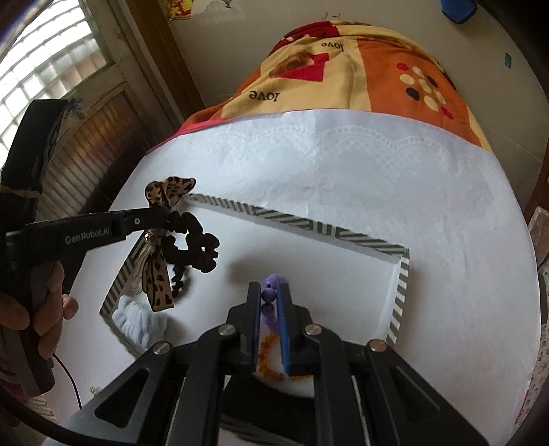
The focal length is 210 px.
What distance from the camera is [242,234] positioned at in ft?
0.891

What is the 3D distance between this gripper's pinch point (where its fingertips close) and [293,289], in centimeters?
9.9

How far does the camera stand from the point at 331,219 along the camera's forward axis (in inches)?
9.90

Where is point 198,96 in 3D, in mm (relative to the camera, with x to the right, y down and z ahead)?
(-245, -506, 627)

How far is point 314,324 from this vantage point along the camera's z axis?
81 millimetres

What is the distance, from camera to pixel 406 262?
170 millimetres

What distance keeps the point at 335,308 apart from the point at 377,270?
0.064m

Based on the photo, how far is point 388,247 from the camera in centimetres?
18.8

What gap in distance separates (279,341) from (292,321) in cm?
12.8

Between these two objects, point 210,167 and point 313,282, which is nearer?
point 313,282

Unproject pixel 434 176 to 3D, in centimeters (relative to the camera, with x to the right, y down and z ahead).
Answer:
(23.3, -8.0, 21.2)

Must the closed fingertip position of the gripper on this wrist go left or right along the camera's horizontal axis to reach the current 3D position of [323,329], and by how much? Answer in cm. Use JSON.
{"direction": "right", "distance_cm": 2.2}

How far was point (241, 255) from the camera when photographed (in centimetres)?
25.7

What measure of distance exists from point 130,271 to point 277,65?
0.483 meters

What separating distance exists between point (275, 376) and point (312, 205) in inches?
7.97

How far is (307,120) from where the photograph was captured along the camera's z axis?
10.85 inches

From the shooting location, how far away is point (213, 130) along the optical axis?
1.109ft

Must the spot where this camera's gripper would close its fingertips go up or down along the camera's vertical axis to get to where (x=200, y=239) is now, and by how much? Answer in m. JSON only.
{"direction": "up", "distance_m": 0.031}

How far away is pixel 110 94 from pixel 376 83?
0.637 metres

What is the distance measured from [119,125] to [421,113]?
27.78 inches

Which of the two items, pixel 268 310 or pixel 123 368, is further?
pixel 123 368

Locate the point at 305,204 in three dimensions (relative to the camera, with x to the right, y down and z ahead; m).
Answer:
(0.051, -0.038, 0.263)

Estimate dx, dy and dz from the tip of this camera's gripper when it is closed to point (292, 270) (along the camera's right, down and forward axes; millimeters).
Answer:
(29, 4, 102)

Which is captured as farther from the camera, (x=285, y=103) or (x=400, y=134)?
(x=285, y=103)

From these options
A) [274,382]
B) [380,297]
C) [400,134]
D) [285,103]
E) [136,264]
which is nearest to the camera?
[274,382]

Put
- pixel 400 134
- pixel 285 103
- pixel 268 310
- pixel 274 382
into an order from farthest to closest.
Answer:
1. pixel 285 103
2. pixel 400 134
3. pixel 274 382
4. pixel 268 310

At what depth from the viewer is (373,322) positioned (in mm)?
181
